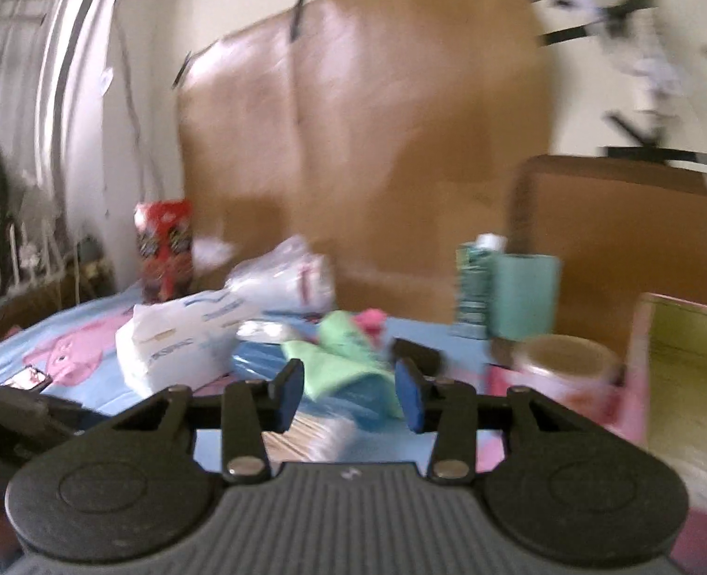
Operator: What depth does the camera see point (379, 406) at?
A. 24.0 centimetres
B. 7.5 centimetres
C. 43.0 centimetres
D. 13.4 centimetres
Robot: A
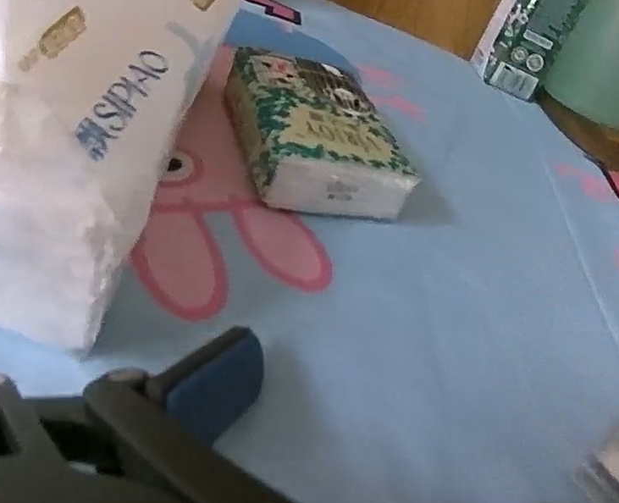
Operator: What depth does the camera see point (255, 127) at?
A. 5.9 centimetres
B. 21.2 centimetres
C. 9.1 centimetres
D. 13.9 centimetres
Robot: B
